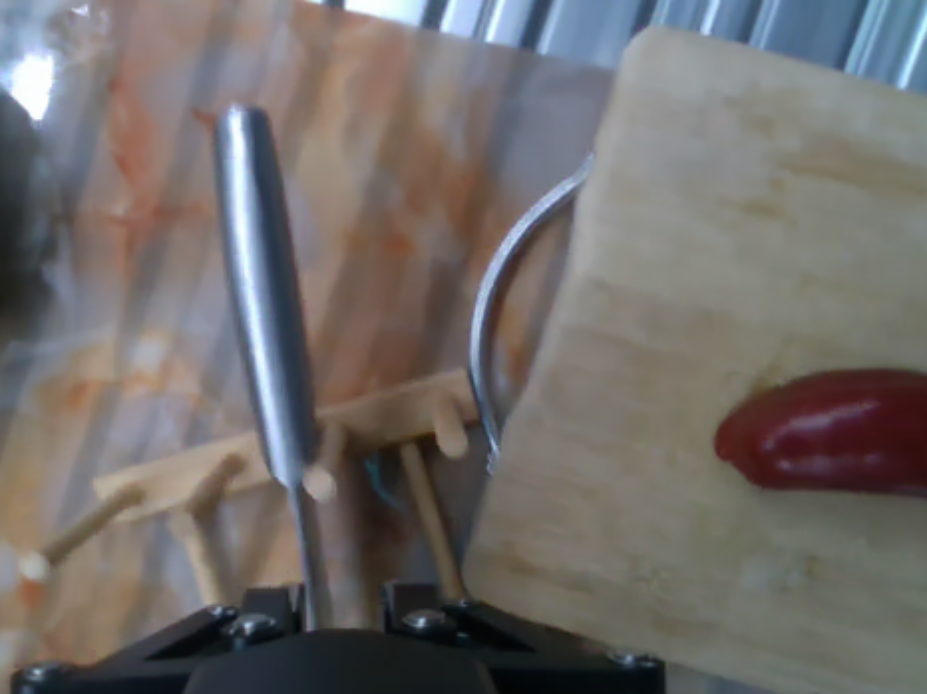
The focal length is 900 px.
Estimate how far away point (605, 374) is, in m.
0.35
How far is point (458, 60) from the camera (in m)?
0.36
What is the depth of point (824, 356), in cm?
34.4
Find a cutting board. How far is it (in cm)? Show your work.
Location: (780, 239)
Endpoints: (714, 673), (883, 88)
Size in the image = √((883 - 714)² + (673 - 88)²) = 609 px
Physical size ≈ 23.2 cm
Depth = focal length · physical size / size in the image = 900 · 23.2 / 609 = 34.3 cm
